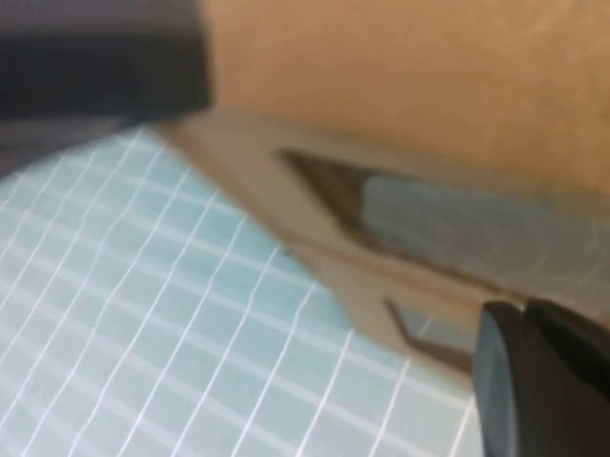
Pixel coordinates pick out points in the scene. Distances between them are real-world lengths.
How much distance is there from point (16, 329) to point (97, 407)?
0.15m

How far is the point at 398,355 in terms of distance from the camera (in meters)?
0.42

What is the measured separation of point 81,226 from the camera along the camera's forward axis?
0.63 metres

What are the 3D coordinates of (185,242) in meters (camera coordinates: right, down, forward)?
(-0.108, 0.007, 0.557)

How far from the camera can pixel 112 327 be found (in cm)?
54.6

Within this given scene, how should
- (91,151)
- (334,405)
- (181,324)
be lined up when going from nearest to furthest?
1. (334,405)
2. (181,324)
3. (91,151)

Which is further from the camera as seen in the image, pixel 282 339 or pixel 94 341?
pixel 94 341

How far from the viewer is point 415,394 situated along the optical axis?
40.4 cm

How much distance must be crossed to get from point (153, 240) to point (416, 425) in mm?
314

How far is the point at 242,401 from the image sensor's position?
1.500 feet

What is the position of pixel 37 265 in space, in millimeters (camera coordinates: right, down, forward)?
(-282, 33, 630)

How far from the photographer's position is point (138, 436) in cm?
48.3

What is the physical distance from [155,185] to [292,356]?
260 mm

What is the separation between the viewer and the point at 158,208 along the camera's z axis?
594 mm

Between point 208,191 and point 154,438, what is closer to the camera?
point 154,438

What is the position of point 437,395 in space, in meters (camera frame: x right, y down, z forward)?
(0.096, 0.110, 0.397)

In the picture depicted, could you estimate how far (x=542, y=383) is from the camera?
2.65 inches

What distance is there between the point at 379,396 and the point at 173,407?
177mm

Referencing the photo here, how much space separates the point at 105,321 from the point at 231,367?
154 millimetres

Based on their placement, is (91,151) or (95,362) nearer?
(95,362)

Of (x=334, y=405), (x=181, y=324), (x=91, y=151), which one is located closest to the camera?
(x=334, y=405)

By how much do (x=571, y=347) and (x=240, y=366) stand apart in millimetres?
403

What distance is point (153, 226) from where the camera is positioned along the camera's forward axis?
1.918 feet
